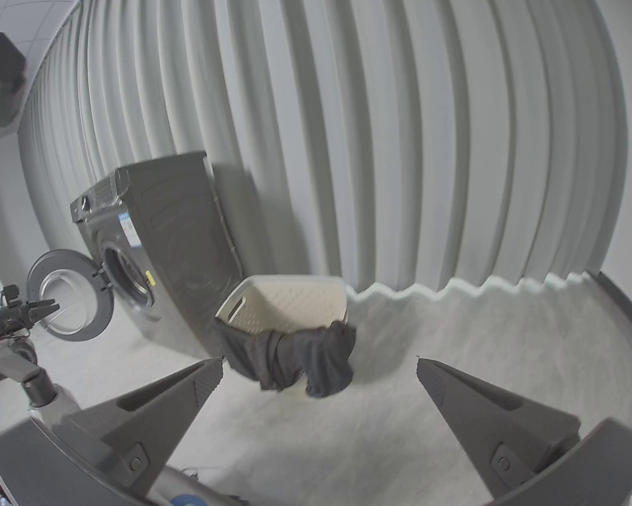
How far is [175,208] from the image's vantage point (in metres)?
0.658

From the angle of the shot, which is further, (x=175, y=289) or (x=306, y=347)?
(x=175, y=289)

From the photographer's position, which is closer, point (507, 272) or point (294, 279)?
point (294, 279)

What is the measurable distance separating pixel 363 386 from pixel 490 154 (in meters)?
1.047

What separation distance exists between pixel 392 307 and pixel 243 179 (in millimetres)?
997

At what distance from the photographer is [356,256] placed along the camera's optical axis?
1002mm

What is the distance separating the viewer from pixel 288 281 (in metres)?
0.747

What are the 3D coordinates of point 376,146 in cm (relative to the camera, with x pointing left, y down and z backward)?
(-25.1, -44.3, -80.2)

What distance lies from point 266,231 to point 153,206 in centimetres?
54.0

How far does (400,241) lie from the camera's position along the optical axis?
0.924 meters

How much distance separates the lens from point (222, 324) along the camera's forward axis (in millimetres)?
561

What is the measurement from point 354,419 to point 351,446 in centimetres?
8.9

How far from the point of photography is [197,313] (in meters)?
0.741

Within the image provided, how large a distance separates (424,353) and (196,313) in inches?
36.28

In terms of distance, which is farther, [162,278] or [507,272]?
[507,272]

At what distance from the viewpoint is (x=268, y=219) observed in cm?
100.7

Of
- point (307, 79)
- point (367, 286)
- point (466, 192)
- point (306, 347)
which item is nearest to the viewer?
point (306, 347)

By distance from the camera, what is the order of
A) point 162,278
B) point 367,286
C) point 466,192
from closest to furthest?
point 162,278, point 466,192, point 367,286

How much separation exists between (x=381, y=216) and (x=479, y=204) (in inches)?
18.16

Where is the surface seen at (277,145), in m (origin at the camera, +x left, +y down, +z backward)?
(0.179, -0.493, -0.896)

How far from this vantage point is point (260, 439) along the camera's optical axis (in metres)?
0.539

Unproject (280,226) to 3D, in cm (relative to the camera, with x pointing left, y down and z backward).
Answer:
(17.9, -13.6, -105.4)

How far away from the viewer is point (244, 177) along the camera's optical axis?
3.289ft
